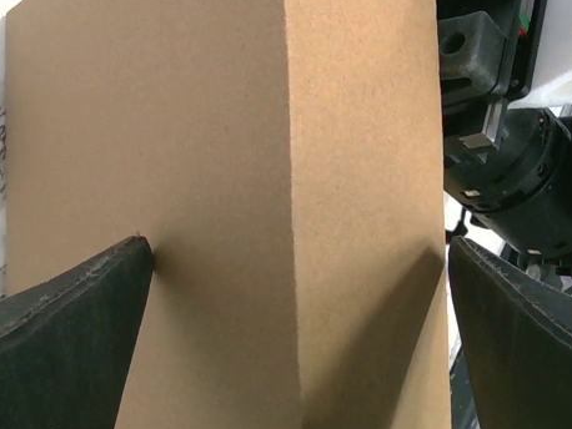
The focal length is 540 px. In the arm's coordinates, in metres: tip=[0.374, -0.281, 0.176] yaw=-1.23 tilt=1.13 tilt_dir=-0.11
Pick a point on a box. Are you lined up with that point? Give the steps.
Box: at (225, 96)
Going straight down, the gripper lands at: (298, 249)
Error right in the picture ≈ -0.032 m
Error up in the picture ≈ 0.036 m
Picture right, in the arm's axes = (cos(yaw), sin(yaw)) = (cos(-1.23), sin(-1.23)) = (0.334, -0.942)
Picture up, in the arm's axes = (-sin(yaw), cos(yaw)) = (0.942, 0.334)
Move = error right × picture right + error up × picture up = -0.032 × (0.334, -0.942) + 0.036 × (0.942, 0.334) = (0.023, 0.042) m
Goal = tip + move = (0.374, -0.281) + (0.023, 0.042) = (0.397, -0.239) m
Length of the move = √(0.023² + 0.042²) = 0.048 m
Lined up (within 0.02 m)? 0.048 ≥ 0.02, so no
